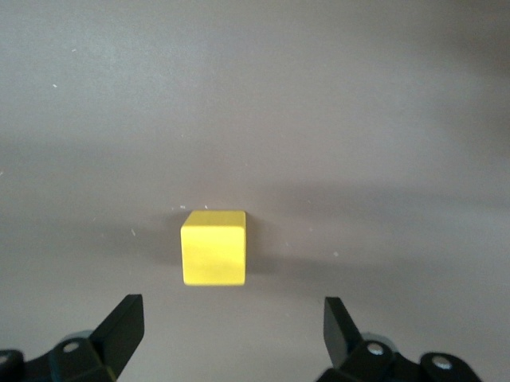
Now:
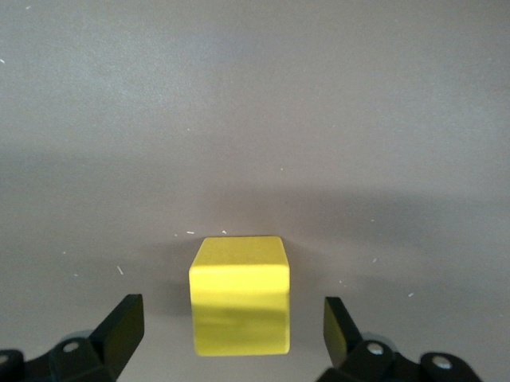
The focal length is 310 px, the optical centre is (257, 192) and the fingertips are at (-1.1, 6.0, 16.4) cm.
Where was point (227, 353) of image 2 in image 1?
[205, 282]
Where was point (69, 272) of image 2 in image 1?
[97, 233]
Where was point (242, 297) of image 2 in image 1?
[215, 246]
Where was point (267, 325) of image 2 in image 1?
[231, 264]
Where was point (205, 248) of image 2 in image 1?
[192, 217]
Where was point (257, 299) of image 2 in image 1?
[225, 248]
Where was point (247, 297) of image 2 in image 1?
[218, 247]
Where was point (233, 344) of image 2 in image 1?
[209, 276]
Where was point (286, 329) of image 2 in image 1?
[243, 267]
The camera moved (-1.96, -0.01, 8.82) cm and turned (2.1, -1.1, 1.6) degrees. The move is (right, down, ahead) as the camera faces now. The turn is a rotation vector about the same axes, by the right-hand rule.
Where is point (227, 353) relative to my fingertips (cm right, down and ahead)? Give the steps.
Match in image 1: (205, 282)
Lens distortion: small
Without the rotation = (205, 282) rotated by (-2.1, 1.1, -1.6) degrees = (213, 296)
Parallax in y = 296 - 353 = -57 px
Pixels from centre = 296 - 192 = 104 px
Depth = (focal length × move down - pixels from centre × move ahead) / parallax = (310 × (-0.01) - 104 × 8.82) / (-57) = (-3.1 - 917.28) / (-57) = -920.38 / (-57) = 16.1 cm
Right of the camera = (x - centre x) × depth / focal length = (227 - 257) × 16.1 / 310 = -1.6 cm
Down from the camera = (y - centre y) × depth / focal length = (353 - 192) × 16.1 / 310 = 8.4 cm
Offset = (right, down, depth) - fingertips = (-1.6, 8.4, 16.1) - (-1.1, 6.0, 16.4) = (-0.5, 2.4, -0.3) cm
Is that point where the fingertips would close? no
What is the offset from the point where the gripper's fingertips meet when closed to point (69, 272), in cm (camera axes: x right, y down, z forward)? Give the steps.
Match in image 1: (97, 233)
Lens distortion: small
Without the rotation = (97, 233) rotated by (-2.1, 1.1, -1.6) degrees = (105, 249)
Parallax in x = 105 - 69 = 36 px
Pixels from centre = 105 - 257 = -152 px
Depth = (focal length × move right - pixels from centre × move ahead) / parallax = (310 × (-1.96) - (-152) × 8.82) / 36 = (-607.6 - (-1340.64)) / 36 = 733.04 / 36 = 20.4 cm
Right of the camera = (x - centre x) × depth / focal length = (69 - 257) × 20.4 / 310 = -12.4 cm
Down from the camera = (y - centre y) × depth / focal length = (272 - 192) × 20.4 / 310 = 5.3 cm
Offset = (right, down, depth) - fingertips = (-12.4, 5.3, 20.4) - (-1.1, 6.0, 16.4) = (-11.3, -0.7, 4.0) cm
Is that point where the fingertips would close? no
